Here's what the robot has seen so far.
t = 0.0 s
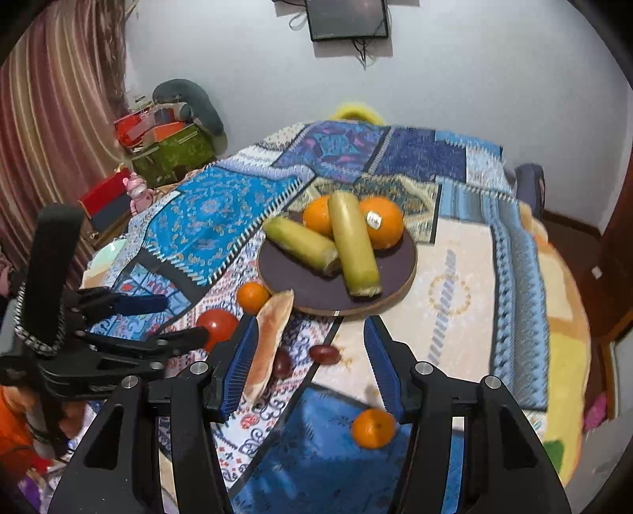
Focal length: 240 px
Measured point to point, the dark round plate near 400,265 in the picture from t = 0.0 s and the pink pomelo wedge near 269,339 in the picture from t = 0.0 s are 163 millimeters apart.
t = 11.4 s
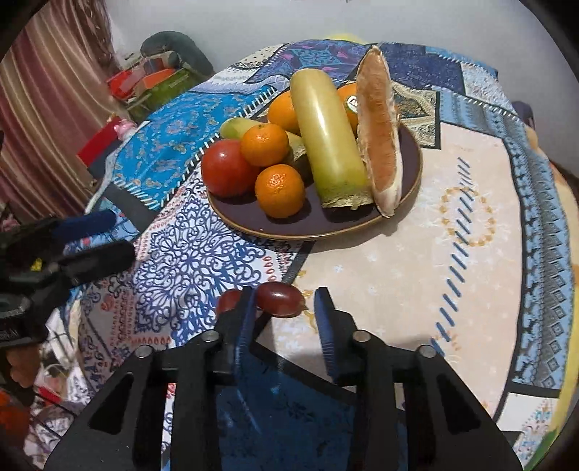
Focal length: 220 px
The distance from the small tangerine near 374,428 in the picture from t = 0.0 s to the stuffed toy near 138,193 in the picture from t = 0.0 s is 1051 millimeters.
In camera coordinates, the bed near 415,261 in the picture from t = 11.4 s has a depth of 124 millimeters.
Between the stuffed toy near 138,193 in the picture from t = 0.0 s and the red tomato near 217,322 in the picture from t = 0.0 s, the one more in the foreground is the red tomato.
